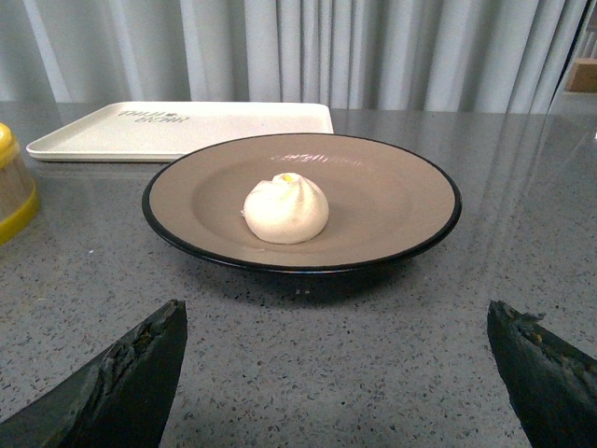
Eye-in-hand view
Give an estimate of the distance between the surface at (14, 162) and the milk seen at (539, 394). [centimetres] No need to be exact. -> I can't spot any milk.
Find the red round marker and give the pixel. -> No red round marker in view, so I can't say.
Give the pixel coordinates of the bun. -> (285, 209)
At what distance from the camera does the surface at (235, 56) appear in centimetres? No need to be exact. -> 69 centimetres from the camera.
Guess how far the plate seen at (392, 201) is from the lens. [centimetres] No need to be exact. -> 30 centimetres or so.
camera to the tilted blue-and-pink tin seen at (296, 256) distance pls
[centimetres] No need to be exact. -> I don't see a tilted blue-and-pink tin.
